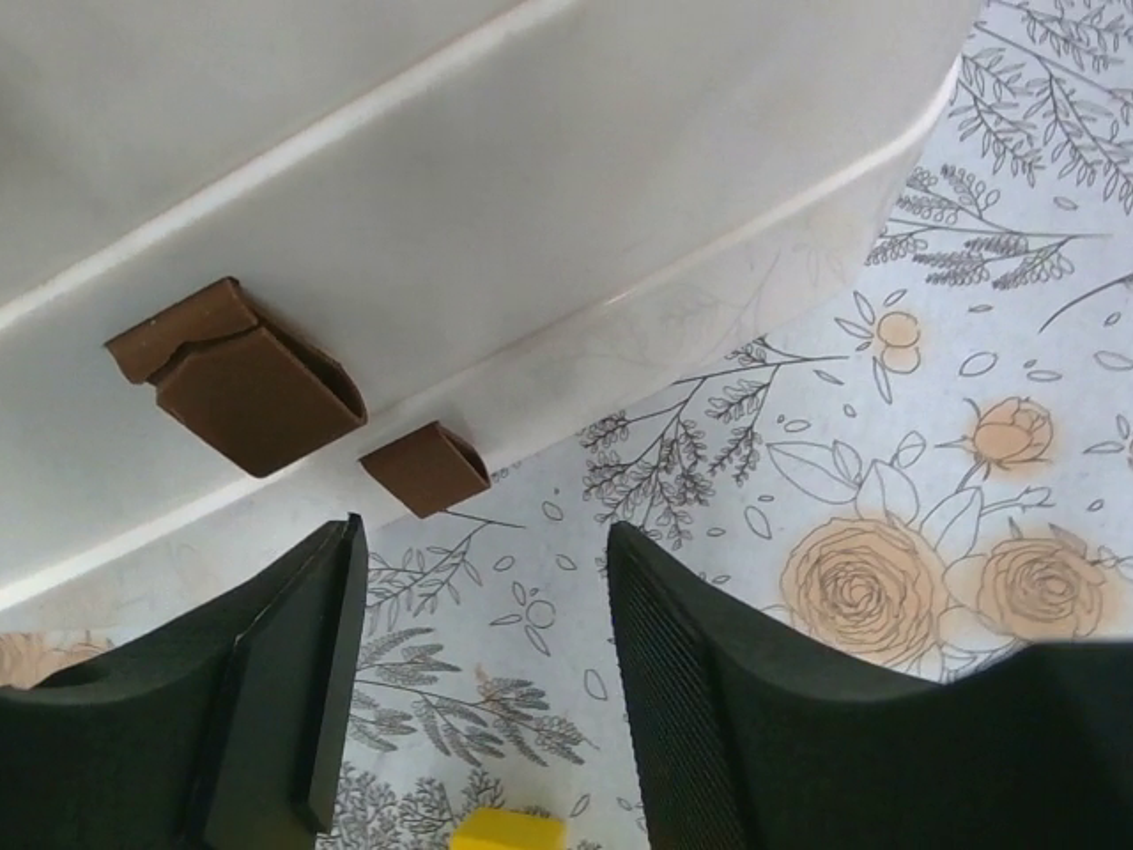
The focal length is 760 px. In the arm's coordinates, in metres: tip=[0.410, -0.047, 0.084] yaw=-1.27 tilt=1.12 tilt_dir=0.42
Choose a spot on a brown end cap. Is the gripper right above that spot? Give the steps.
Brown end cap: pixel (429, 470)
Spot straight below the gripper: (543, 555)
Gap right in the picture: about -0.018 m
Gap up in the picture: about 0.016 m
Picture right, in the arm's axes = (cos(yaw), sin(yaw)) = (cos(-1.27), sin(-1.27)) = (0.296, -0.955)
Picture up, in the arm's axes = (-sin(yaw), cos(yaw)) = (0.955, 0.296)
Move = gap right * picture right + gap up * picture up = -0.018 * (0.296, -0.955) + 0.016 * (0.955, 0.296) = (0.010, 0.022) m
Target = tip + move = (0.410, -0.047) + (0.010, 0.022) = (0.420, -0.025) m
Distance to move = sqrt(0.010^2 + 0.022^2) = 0.024 m
Lined up (within 0.02 m)? 0.024 >= 0.02, so no
